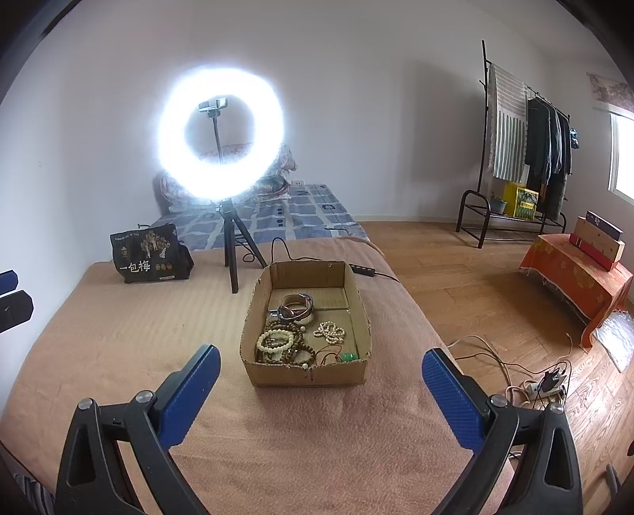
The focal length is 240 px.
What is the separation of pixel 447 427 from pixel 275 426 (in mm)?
226

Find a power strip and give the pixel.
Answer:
(534, 390)

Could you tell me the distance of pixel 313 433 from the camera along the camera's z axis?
0.839 ft

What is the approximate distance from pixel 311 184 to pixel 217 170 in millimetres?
1342

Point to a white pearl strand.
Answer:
(330,332)

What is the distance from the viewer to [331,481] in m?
0.200

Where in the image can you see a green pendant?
(349, 357)

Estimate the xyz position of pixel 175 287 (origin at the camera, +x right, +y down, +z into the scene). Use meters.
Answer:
(-0.353, 0.029, 0.529)

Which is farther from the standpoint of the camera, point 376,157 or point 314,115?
point 376,157

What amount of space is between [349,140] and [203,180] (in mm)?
1434

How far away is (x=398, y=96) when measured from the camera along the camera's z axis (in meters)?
1.383

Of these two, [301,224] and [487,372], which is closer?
[487,372]

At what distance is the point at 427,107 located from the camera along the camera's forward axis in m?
1.434

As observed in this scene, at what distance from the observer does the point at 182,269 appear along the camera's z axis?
0.547 metres

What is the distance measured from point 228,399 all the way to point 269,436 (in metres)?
0.082

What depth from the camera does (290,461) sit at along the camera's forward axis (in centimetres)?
22.2

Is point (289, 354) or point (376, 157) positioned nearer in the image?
point (289, 354)

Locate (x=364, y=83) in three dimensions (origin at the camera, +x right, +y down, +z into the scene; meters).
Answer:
(0.327, -1.376, 1.319)

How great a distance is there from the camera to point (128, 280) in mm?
534

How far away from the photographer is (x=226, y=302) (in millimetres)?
486

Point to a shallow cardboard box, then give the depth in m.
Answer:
(262, 313), 0.422 m
